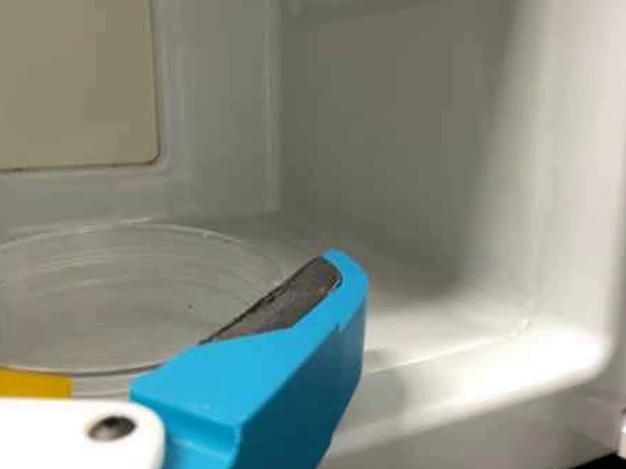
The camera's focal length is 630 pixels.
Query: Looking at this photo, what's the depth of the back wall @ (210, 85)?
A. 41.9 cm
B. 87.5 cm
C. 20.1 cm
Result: A. 41.9 cm
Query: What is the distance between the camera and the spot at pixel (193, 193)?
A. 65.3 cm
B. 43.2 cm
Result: B. 43.2 cm
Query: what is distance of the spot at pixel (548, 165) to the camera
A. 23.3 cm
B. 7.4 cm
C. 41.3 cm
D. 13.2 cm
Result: A. 23.3 cm
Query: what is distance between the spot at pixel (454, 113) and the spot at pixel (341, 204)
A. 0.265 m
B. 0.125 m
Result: B. 0.125 m
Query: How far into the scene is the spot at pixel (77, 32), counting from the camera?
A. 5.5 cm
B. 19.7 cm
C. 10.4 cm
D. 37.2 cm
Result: D. 37.2 cm
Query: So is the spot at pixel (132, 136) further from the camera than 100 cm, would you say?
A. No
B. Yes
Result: A. No
